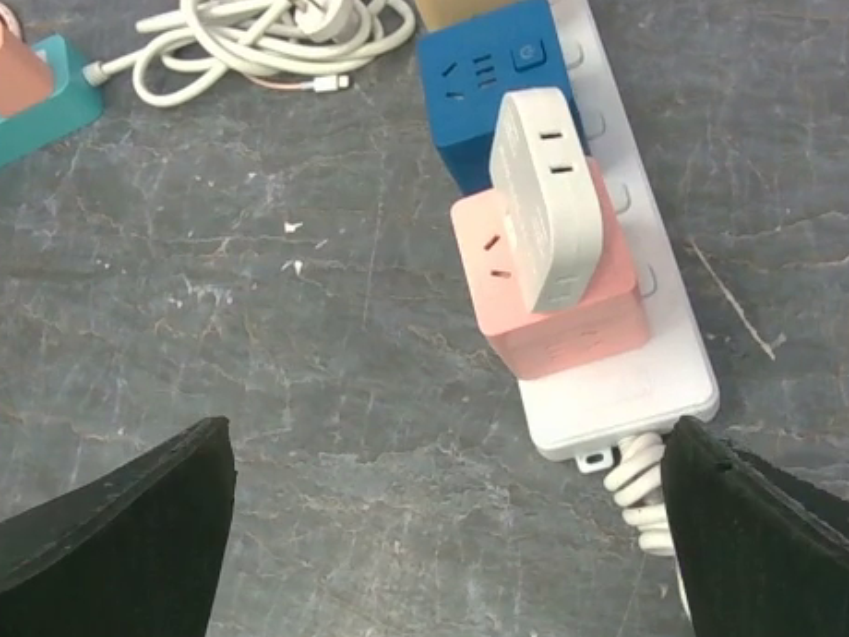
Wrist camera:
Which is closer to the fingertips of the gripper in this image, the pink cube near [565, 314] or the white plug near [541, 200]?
the white plug
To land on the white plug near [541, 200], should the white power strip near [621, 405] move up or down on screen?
up
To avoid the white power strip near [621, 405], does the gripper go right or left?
left
